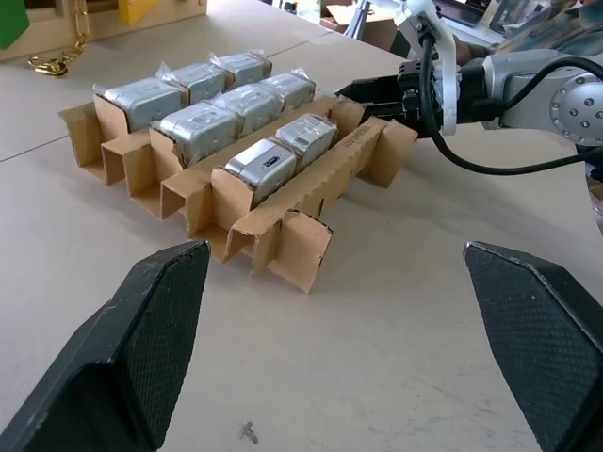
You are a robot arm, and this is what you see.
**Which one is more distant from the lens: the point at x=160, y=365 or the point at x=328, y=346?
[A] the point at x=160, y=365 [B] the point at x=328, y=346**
B

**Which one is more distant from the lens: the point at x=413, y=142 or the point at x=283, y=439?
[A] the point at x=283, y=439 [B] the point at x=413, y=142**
B

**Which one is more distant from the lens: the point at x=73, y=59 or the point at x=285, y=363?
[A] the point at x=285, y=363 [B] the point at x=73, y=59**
B

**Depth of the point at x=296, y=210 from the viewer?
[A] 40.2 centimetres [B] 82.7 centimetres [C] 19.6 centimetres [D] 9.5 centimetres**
C

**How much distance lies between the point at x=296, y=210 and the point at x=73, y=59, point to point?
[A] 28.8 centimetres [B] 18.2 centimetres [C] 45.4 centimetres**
A

